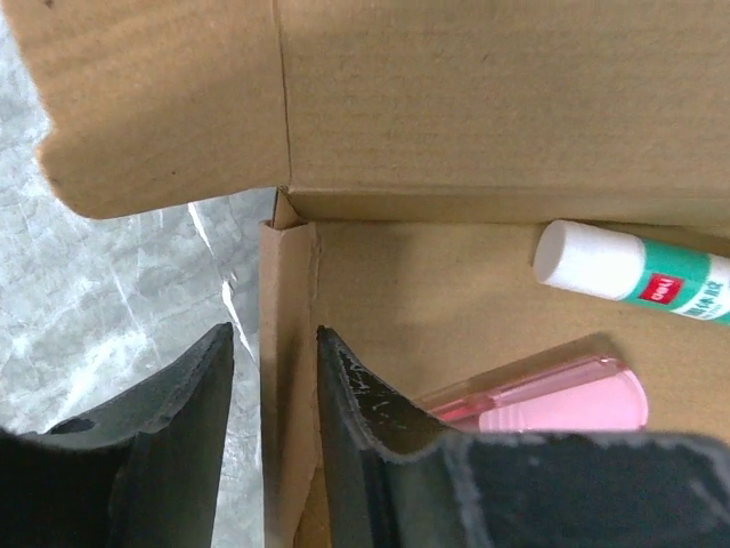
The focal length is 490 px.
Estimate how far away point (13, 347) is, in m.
0.183
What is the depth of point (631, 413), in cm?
14.5
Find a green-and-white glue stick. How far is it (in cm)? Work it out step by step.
Pixel: (603, 263)
Edges: (655, 307), (669, 245)
Size in pixels = √((669 − 655)² + (307 − 245)²) = 64 px
Real size ≈ 1.8 cm
Distance = focal length × real size / size in pixels = 490 × 1.8 / 64 = 13.8 cm
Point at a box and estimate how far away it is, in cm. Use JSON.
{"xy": [446, 122], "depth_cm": 10.0}
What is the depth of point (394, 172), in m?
0.107
